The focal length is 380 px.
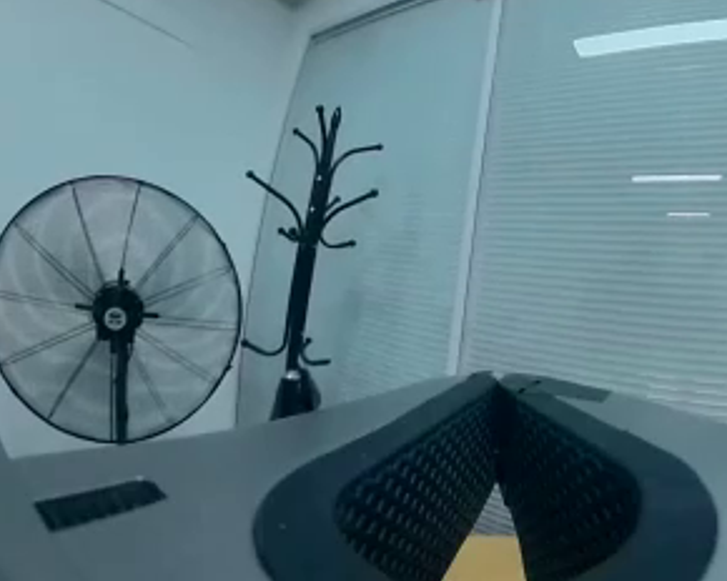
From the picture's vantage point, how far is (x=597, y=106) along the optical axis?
702 millimetres

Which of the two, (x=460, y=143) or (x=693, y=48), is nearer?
(x=693, y=48)

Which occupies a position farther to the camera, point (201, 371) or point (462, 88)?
point (201, 371)

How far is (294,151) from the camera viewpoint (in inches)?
62.92

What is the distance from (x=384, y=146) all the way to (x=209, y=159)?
2.750 feet

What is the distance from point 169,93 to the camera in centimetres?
146.1

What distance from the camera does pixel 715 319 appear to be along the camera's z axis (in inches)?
21.23

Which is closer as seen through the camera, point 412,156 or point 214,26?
point 412,156

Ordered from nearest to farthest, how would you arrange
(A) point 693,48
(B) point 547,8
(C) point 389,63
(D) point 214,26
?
1. (A) point 693,48
2. (B) point 547,8
3. (C) point 389,63
4. (D) point 214,26

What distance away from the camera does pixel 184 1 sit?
1405mm

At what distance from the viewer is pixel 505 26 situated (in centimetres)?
89.2

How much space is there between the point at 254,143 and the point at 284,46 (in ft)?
1.815

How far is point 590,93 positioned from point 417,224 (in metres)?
0.608

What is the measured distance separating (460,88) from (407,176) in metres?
0.318

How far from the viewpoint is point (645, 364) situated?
649 mm

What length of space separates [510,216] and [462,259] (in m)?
0.171

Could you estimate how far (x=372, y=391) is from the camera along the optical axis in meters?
1.206

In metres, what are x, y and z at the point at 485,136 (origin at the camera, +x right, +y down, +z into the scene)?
(0.315, -0.413, 0.928)

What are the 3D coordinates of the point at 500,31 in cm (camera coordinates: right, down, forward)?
(36.8, -77.3, 90.2)

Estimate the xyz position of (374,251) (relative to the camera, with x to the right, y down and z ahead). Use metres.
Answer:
(0.033, -0.119, 1.212)

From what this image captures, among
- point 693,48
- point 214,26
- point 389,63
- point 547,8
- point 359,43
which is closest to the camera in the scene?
point 693,48

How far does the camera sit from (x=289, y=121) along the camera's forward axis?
1.642 m

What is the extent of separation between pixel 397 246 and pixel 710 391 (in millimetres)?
890
